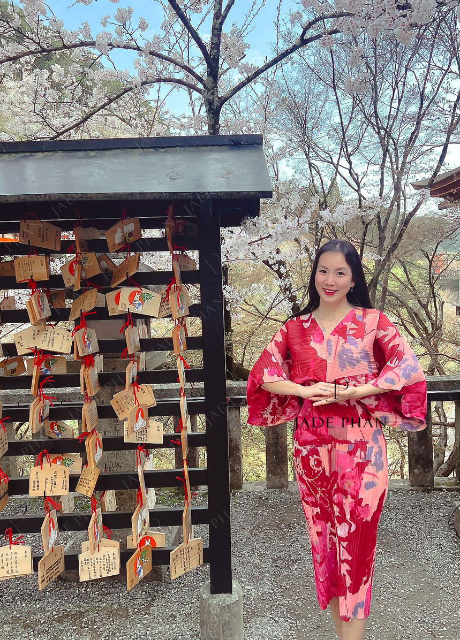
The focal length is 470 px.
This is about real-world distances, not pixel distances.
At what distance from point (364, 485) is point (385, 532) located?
1.95m

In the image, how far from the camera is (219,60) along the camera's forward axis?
4.63 meters

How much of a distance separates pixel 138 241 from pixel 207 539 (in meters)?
2.58

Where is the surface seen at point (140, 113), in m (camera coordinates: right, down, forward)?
(-1.25, -2.86, 6.73)

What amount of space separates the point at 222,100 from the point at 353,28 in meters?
1.34

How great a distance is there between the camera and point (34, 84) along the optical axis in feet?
19.0

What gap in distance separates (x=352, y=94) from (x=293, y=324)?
5034 millimetres

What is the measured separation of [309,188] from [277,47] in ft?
5.76

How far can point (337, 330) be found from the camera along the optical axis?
2.12 m

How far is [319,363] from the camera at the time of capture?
2.11 m

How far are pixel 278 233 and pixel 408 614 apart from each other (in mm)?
4144

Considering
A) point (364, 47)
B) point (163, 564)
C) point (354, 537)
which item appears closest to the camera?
point (354, 537)

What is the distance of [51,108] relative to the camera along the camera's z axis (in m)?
5.98

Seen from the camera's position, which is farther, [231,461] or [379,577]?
[231,461]

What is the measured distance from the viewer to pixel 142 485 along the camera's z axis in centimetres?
237

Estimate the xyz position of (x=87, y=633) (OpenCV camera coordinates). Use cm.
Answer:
(-80, 177, 255)

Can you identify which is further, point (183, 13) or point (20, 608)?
point (183, 13)

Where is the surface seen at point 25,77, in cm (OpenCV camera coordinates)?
(-247, -292, 590)

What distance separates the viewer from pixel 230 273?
25.5 feet

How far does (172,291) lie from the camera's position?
7.79 feet

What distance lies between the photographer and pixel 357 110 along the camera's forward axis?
6.49m

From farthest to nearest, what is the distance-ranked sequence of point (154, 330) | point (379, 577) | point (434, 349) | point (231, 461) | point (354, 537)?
1. point (154, 330)
2. point (434, 349)
3. point (231, 461)
4. point (379, 577)
5. point (354, 537)
